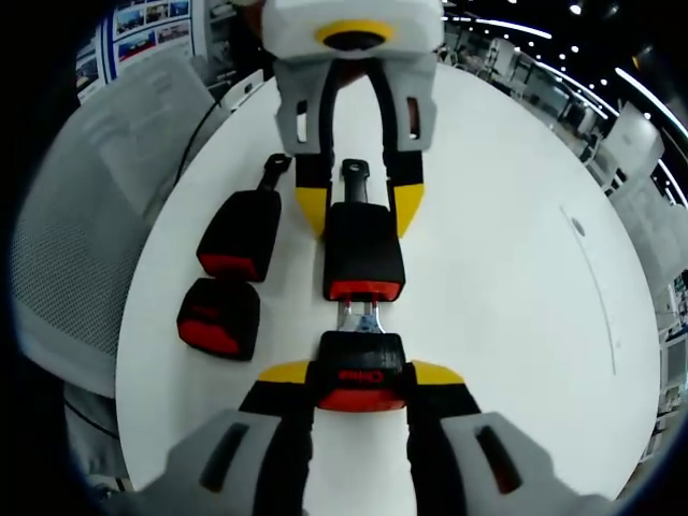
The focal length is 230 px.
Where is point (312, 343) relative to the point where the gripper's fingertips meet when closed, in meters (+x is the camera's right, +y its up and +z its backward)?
(-0.029, 0.010, -0.014)

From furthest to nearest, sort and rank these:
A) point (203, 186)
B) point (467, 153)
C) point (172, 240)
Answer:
point (467, 153) → point (203, 186) → point (172, 240)

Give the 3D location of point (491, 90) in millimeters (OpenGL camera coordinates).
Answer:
(713, 876, -736)

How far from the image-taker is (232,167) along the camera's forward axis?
221 millimetres

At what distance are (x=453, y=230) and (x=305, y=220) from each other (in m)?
0.14

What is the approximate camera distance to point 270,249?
0.505 feet

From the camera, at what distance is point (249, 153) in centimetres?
23.7

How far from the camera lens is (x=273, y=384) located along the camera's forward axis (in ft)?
0.26

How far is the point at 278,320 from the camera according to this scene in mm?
144

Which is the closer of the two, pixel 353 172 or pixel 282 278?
pixel 282 278

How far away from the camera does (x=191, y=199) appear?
0.632ft

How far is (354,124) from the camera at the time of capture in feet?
0.96

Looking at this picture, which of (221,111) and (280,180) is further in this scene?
(221,111)

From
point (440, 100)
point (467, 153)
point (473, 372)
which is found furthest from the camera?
point (440, 100)

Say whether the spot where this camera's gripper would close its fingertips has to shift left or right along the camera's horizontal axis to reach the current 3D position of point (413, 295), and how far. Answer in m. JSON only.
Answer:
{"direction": "right", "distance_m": 0.042}

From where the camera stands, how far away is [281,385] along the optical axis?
80 millimetres

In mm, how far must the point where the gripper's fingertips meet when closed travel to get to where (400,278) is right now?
59

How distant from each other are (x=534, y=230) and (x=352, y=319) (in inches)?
10.22

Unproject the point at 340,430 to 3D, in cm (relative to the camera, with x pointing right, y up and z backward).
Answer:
(-0.7, -10.3, -11.2)

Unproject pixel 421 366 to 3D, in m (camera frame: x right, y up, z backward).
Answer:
(0.034, -0.050, -0.098)

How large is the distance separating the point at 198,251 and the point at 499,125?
0.64m

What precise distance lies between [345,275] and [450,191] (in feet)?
0.57

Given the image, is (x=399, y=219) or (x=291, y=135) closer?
(x=291, y=135)

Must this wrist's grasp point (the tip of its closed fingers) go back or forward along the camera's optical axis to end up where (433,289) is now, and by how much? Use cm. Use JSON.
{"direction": "forward", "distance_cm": 4.2}

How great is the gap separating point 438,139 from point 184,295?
374 mm

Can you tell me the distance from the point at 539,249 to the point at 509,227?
0.05m

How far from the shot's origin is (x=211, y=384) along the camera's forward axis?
0.378 ft
